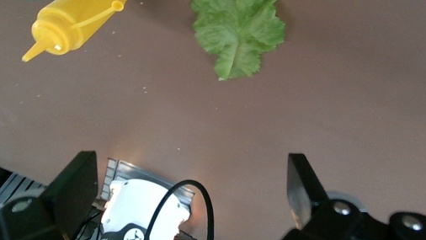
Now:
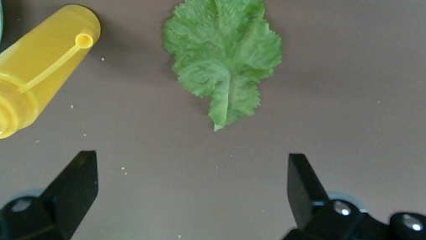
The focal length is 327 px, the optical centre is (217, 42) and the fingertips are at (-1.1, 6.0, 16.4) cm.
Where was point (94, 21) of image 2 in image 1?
out of view
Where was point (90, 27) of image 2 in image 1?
out of view
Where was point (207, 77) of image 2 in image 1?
[218, 39]
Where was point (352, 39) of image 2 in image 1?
[350, 38]
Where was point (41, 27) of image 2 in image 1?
out of view
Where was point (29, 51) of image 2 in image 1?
out of view
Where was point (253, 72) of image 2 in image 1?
[258, 44]
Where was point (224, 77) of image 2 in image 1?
[232, 42]
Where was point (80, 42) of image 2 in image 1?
[114, 6]
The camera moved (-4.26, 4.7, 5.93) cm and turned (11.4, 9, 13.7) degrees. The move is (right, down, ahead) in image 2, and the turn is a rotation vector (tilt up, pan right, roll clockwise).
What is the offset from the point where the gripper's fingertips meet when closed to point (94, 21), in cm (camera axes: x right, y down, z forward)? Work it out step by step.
Match in image 1: out of view, so can't triangulate
Depth by eye ≈ 32.0 cm
Right of the camera = (x - centre x) * depth / focal length = (94 - 217) * 32.0 / 327 = -12.0 cm
Down from the camera = (y - centre y) * depth / focal length = (21 - 42) * 32.0 / 327 = -2.1 cm
From the fingertips = (right, down, depth) - fingertips = (-12.0, -2.1, 32.0) - (-1.1, 6.0, 16.4) = (-10.9, -8.1, 15.6) cm
Between the fingers? no
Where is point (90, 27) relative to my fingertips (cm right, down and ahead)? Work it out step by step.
Match in image 1: out of view, so can't triangulate
Depth by eye ≈ 30.7 cm
Right of the camera = (x - centre x) * depth / focal length = (90 - 217) * 30.7 / 327 = -11.9 cm
Down from the camera = (y - centre y) * depth / focal length = (27 - 42) * 30.7 / 327 = -1.4 cm
From the fingertips = (right, down, depth) - fingertips = (-11.9, -1.4, 30.7) - (-1.1, 6.0, 16.4) = (-10.8, -7.4, 14.3) cm
Between the fingers? no
